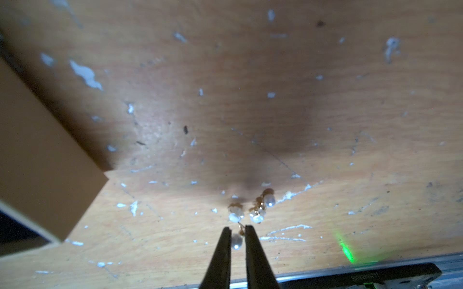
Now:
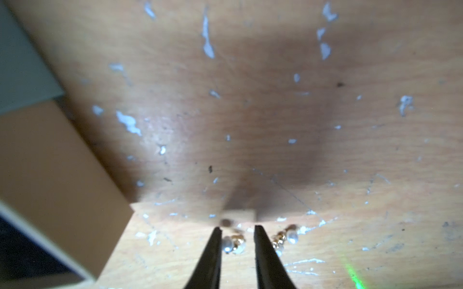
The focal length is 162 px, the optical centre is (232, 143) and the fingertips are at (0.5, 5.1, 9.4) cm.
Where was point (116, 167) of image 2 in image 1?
[81, 130]
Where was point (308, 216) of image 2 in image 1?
[293, 180]
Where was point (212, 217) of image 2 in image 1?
[194, 183]
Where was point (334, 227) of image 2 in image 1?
[320, 191]
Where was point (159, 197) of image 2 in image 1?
[135, 163]
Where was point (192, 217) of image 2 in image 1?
[172, 184]
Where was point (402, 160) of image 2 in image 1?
[387, 116]
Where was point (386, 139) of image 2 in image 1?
[371, 91]
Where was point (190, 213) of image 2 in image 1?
[170, 180]
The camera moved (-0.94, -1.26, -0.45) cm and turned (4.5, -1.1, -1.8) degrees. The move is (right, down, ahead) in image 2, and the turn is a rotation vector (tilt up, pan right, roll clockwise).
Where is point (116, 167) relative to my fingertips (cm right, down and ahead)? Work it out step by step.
Same point in image 1: (81, 130)
Lens distortion: small, but non-square pixels can throw off triangulation
Depth ≈ 7.8 cm
Right of the camera = (x - centre x) × depth / focal length = (116 - 232) × 7.8 / 162 = -5.6 cm
Down from the camera = (y - centre y) × depth / focal length = (167 - 143) × 7.8 / 162 = 1.2 cm
From the fingertips = (right, down, depth) - fingertips = (-5.6, 1.2, 7.8) - (0.5, 5.1, 9.4) = (-6.1, -3.9, -1.6) cm
Would the fingertips close on that exact spot? no
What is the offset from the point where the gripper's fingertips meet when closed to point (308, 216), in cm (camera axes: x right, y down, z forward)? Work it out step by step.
Same point in image 1: (293, 180)
Lens distortion: small, but non-square pixels can throw off triangulation
Depth ≈ 10.3 cm
Right of the camera ≈ 4.8 cm
Down from the camera ≈ 4.3 cm
From the fingertips = (right, down, depth) - fingertips = (4.8, 4.3, 10.3) - (0.5, 5.1, 9.4) = (4.3, -0.8, 0.9) cm
Would the fingertips close on that exact spot? maybe
